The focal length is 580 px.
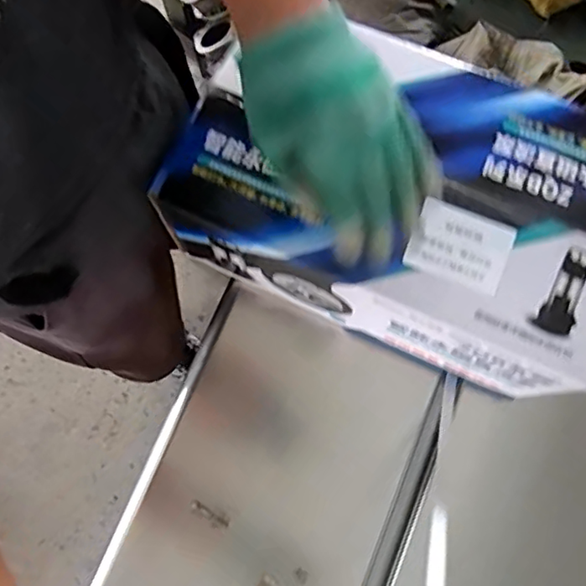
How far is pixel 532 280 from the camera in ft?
1.574

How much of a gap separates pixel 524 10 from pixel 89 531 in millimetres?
1697

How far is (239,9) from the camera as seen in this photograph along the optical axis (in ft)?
1.183

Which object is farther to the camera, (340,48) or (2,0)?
(340,48)

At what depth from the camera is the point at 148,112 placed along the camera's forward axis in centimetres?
47.7

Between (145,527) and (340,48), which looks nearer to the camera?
(340,48)

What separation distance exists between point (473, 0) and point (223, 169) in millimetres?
1444

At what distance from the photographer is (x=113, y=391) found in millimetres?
1352

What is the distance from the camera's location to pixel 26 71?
0.976ft

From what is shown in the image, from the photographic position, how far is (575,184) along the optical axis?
499 millimetres

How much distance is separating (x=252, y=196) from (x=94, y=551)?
1.067 meters

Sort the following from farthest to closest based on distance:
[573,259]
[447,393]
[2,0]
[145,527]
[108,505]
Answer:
1. [108,505]
2. [145,527]
3. [447,393]
4. [573,259]
5. [2,0]

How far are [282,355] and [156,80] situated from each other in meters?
0.725

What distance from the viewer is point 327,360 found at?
114.1 centimetres

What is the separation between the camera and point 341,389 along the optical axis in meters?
1.132

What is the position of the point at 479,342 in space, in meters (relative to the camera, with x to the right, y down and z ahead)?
(0.152, 0.040, 0.480)

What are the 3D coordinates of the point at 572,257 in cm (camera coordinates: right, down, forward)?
(22.9, -2.9, 48.1)

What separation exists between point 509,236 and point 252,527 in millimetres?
761

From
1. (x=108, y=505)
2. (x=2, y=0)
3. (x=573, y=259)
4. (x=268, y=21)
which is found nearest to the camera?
(x=2, y=0)

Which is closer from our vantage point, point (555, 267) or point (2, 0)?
point (2, 0)

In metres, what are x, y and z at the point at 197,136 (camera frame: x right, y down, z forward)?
(-0.084, -0.138, 0.511)

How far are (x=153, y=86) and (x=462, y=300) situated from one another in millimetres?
314

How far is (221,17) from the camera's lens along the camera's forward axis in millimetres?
1276
